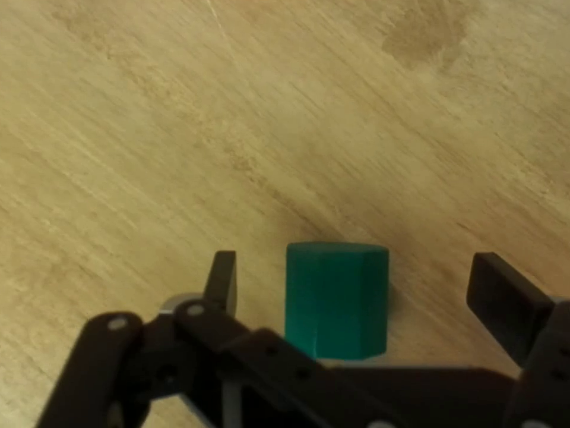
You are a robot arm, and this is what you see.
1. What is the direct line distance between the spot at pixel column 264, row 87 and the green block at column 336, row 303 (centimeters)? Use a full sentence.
The estimated distance from the green block at column 336, row 303 to the spot at pixel column 264, row 87 is 9.6 cm.
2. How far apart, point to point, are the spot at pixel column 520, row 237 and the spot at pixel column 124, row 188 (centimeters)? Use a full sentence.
The vector from the spot at pixel column 520, row 237 to the spot at pixel column 124, row 188 has a length of 16.8 cm.
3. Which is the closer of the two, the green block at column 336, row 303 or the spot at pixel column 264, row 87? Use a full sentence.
Looking at the green block at column 336, row 303 and the spot at pixel column 264, row 87, what sits nearer the lens is the green block at column 336, row 303.
